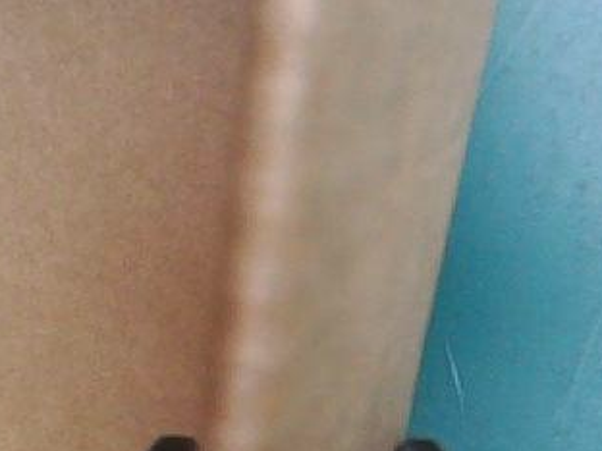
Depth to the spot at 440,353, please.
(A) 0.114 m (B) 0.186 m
(B) 0.186 m
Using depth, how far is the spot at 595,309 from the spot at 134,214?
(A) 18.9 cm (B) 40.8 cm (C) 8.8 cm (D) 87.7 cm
(C) 8.8 cm
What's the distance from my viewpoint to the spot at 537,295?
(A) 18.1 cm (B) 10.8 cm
(A) 18.1 cm
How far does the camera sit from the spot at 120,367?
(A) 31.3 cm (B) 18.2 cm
(B) 18.2 cm
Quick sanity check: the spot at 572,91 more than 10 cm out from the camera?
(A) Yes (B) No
(A) Yes
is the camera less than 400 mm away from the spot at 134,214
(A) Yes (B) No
(A) Yes
